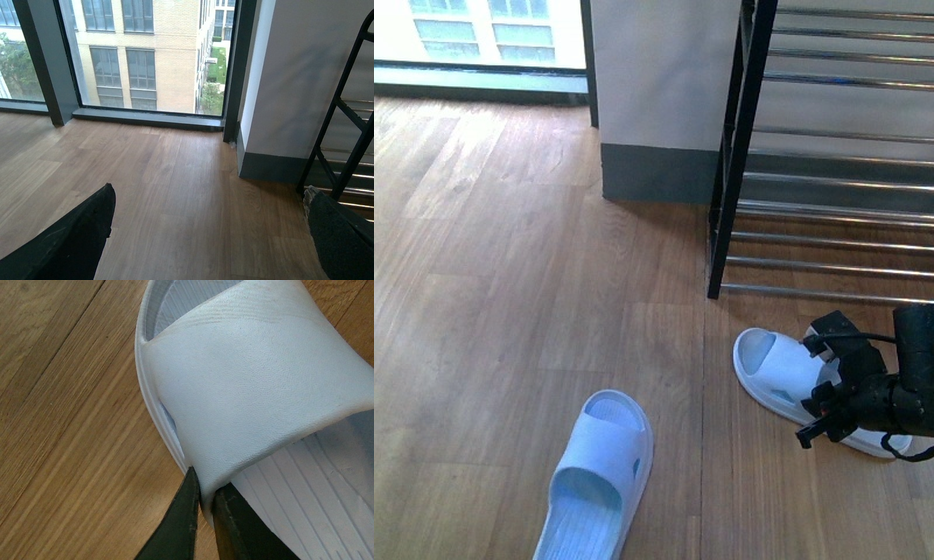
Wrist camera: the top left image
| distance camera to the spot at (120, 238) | 64.4 centimeters. |
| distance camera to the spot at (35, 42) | 97.3 centimeters. |
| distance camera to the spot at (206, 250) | 61.6 centimeters. |
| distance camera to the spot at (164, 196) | 77.4 centimeters. |
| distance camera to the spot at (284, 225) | 67.7 centimeters. |
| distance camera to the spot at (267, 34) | 61.7 centimeters. |
